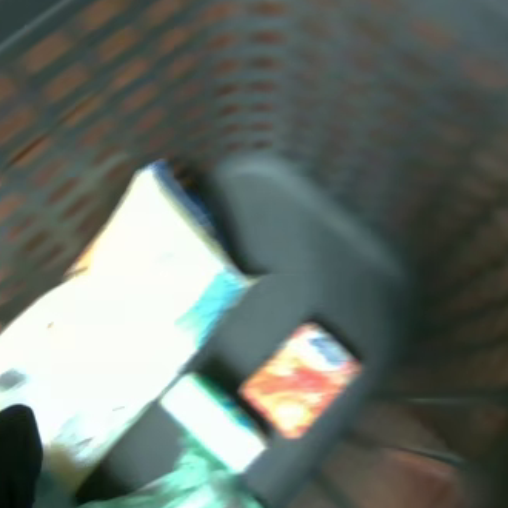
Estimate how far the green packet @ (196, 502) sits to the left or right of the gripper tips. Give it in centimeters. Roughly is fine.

5 centimeters to the left

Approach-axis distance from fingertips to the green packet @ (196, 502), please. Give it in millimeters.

160 millimeters

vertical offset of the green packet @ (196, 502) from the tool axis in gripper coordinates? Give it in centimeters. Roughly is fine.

23 centimeters down

